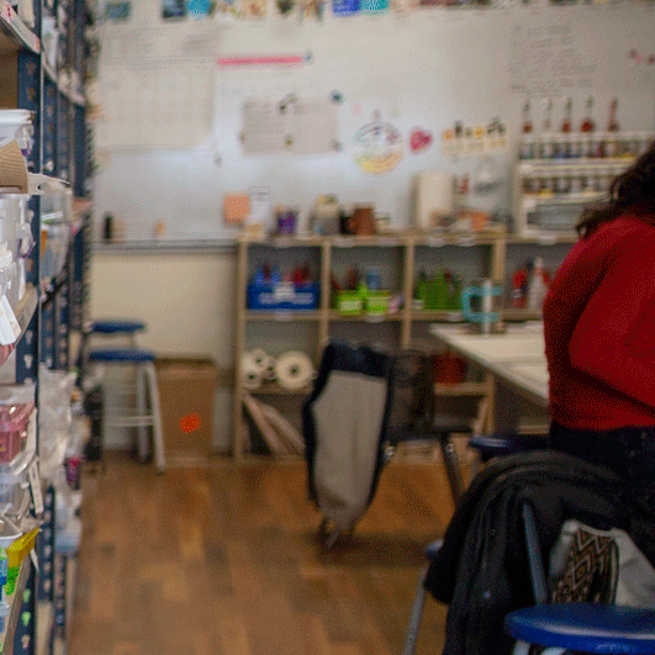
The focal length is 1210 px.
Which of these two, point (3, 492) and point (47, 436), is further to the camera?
point (47, 436)

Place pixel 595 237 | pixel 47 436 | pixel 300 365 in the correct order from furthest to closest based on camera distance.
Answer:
pixel 300 365 → pixel 595 237 → pixel 47 436

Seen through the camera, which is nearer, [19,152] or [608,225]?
[19,152]

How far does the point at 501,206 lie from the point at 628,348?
3936 millimetres

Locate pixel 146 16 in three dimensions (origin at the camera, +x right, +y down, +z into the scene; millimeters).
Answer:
(-972, -1652, 6557)

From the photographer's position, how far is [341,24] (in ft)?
21.6

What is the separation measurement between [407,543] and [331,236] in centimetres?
205

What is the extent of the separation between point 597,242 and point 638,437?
45 cm

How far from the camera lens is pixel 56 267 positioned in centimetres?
266

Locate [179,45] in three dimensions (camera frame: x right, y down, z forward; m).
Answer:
(-0.80, -1.50, 6.57)

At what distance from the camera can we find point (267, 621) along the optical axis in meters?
3.90

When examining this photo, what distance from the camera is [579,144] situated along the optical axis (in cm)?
659

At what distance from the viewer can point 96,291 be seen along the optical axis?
6670 millimetres

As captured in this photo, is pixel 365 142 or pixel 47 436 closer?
pixel 47 436

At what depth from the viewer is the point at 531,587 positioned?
2478mm

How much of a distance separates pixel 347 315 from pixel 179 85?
5.00 ft

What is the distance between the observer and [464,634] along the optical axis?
244cm

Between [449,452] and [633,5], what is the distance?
123 inches

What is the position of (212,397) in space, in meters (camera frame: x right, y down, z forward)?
(-0.60, 0.37, 6.36)

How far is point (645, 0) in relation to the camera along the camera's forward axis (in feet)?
21.8

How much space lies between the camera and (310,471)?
186 inches

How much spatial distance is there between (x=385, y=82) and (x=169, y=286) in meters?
1.59

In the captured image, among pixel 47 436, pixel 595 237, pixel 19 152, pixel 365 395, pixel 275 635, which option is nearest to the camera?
pixel 19 152
